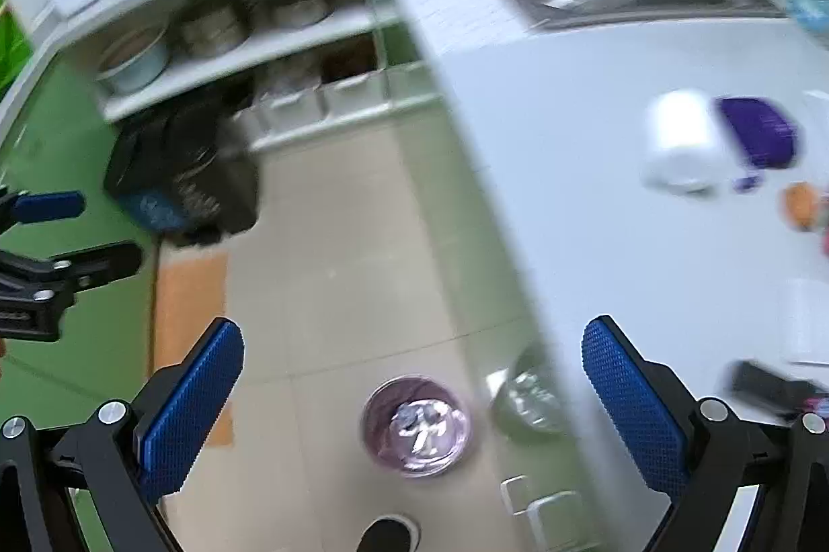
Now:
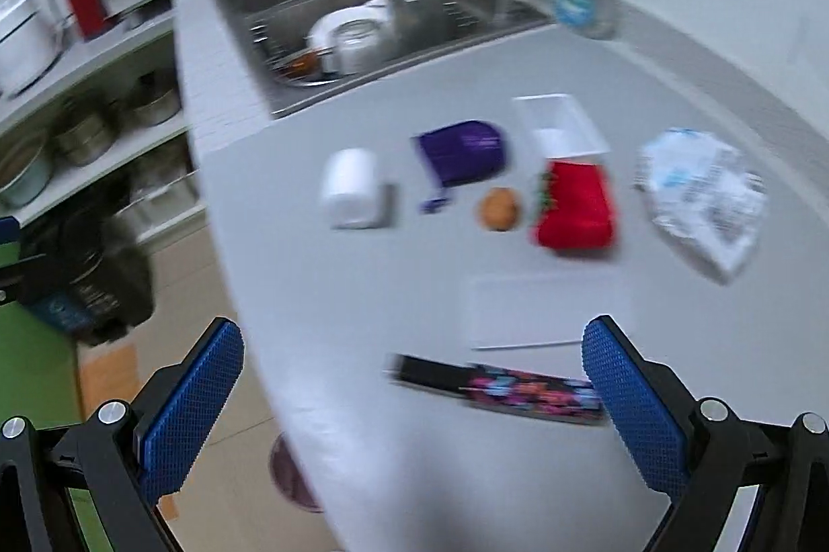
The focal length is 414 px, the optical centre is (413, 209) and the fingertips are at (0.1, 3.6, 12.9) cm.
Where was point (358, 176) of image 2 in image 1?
[701, 130]
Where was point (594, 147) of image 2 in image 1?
out of view
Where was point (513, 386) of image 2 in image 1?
out of view
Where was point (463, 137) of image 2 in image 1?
[761, 115]
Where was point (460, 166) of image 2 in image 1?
[765, 146]
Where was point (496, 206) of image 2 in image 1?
[803, 202]
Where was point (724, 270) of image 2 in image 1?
out of view
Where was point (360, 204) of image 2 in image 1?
[699, 163]
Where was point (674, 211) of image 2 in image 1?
out of view
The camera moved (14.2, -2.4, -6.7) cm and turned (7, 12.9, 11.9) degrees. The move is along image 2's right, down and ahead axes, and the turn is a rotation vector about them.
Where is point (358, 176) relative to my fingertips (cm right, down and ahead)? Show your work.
In image 1: (701, 130)
Lens distortion: too large to triangulate
Estimated depth ≈ 28.6 cm
Right of the camera = (x − centre x) × depth / focal length = (358 − 413) × 28.6 / 414 = -3.8 cm
Down from the camera = (y − centre y) × depth / focal length = (176 − 209) × 28.6 / 414 = -2.3 cm
Offset = (right, down, depth) − fingertips = (-3.8, -2.3, 28.6) − (0.1, 3.6, 12.9) = (-3.9, -5.9, 15.7) cm
Would the fingertips close on that exact spot? no
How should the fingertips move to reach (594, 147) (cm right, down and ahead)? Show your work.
In image 1: out of view, so can't triangulate
Estimated depth ≈ 30.5 cm
Right of the camera ≈ 14.5 cm
Down from the camera ≈ -5.0 cm
Offset = (right, down, depth) − fingertips = (14.5, -5.0, 30.5) − (0.1, 3.6, 12.9) = (14.4, -8.6, 17.6) cm
Would the fingertips close on that exact spot? no
